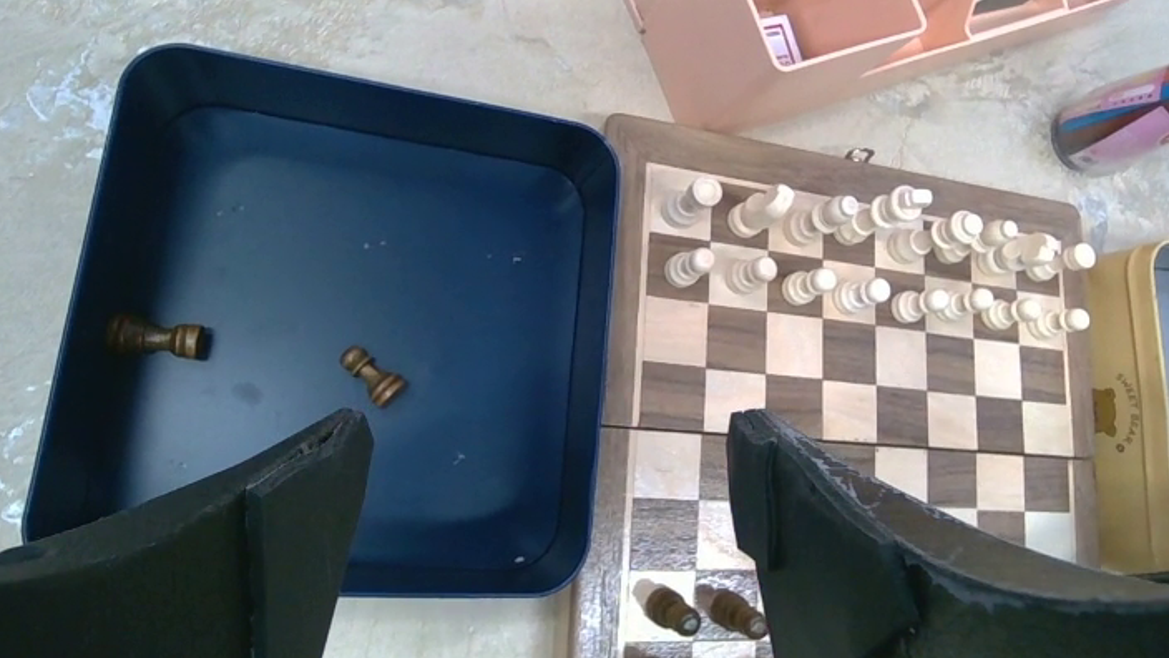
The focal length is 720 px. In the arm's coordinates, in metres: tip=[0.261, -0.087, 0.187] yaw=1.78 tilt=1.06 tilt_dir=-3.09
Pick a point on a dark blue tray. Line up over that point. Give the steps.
Dark blue tray: pixel (332, 211)
Where the gripper would land: (463, 442)
Offset right in the image ≈ -0.060 m
Offset up in the image ≈ 0.097 m
Image right, in the arm's axes = (cos(yaw), sin(yaw)) = (cos(1.78), sin(1.78)) = (-0.208, 0.978)
Image up, in the arm's axes = (-sin(yaw), cos(yaw)) = (-0.978, -0.208)
Move = offset right * image right + offset up * image up = -0.060 * (-0.208, 0.978) + 0.097 * (-0.978, -0.208) = (-0.082, -0.079) m
Target = tip + move = (0.261, -0.087) + (-0.082, -0.079) = (0.179, -0.166) m
Distance to move = sqrt((-0.082)^2 + (-0.079)^2) = 0.114 m
Lined up before moving (within 0.02 m)? 0.114 >= 0.02, so no
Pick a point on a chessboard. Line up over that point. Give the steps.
Chessboard: pixel (948, 402)
Where the gripper would land: (463, 442)
Offset right in the image ≈ 0.240 m
Offset up in the image ≈ 0.022 m
Image right, in the arm's axes = (cos(yaw), sin(yaw)) = (cos(1.78), sin(1.78)) = (-0.208, 0.978)
Image up, in the arm's axes = (-sin(yaw), cos(yaw)) = (-0.978, -0.208)
Move = offset right * image right + offset up * image up = 0.240 * (-0.208, 0.978) + 0.022 * (-0.978, -0.208) = (-0.071, 0.230) m
Target = tip + move = (0.261, -0.087) + (-0.071, 0.230) = (0.190, 0.143) m
Distance to move = sqrt((-0.071)^2 + 0.230^2) = 0.241 m
Lined up before moving (within 0.02 m)? 0.241 >= 0.02, so no
